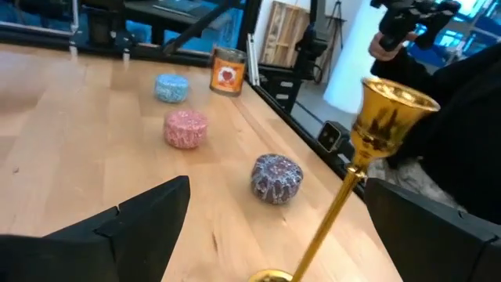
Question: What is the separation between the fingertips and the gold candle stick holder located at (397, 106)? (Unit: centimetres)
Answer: 6 cm

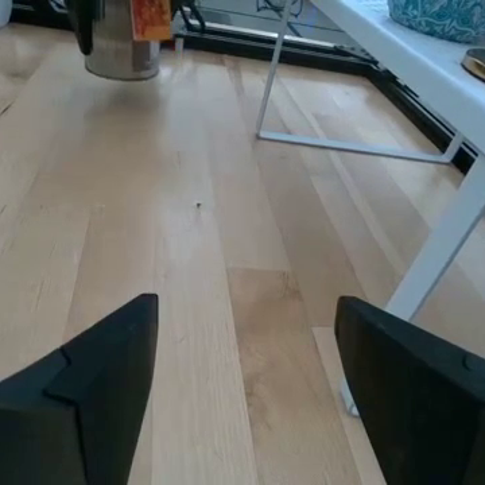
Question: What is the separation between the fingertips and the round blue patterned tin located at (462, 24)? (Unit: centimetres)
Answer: 20 cm

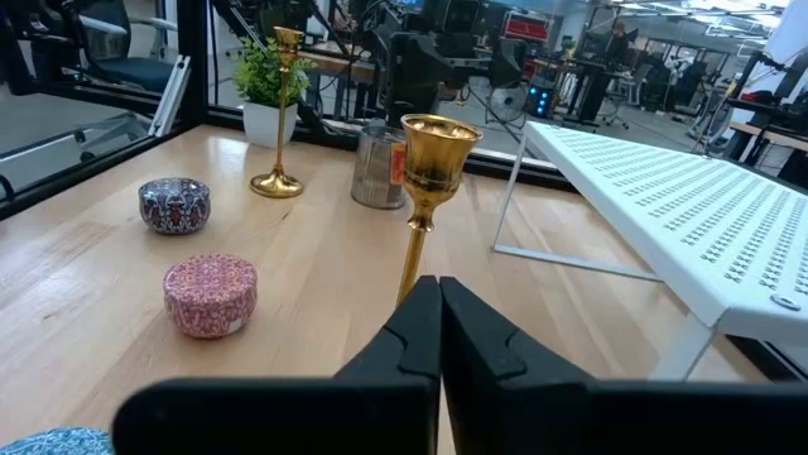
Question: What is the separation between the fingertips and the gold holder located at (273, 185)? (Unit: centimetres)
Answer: 45 cm

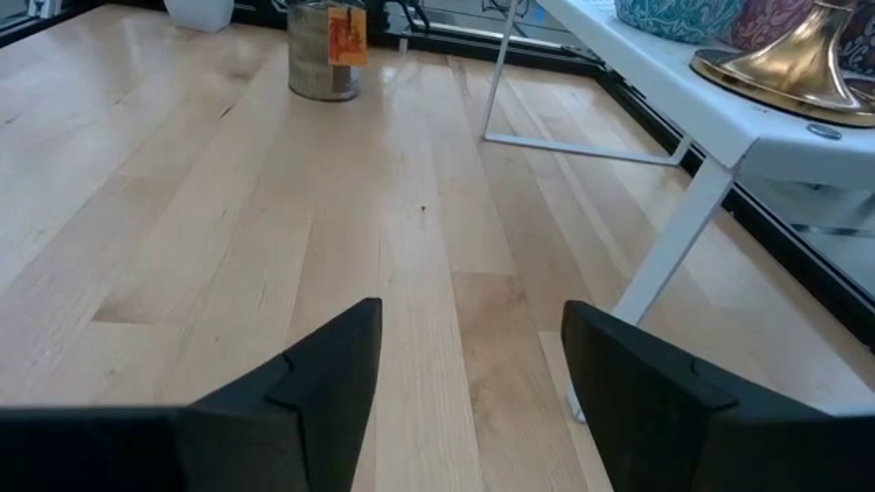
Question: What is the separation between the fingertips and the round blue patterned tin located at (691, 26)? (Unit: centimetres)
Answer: 20 cm

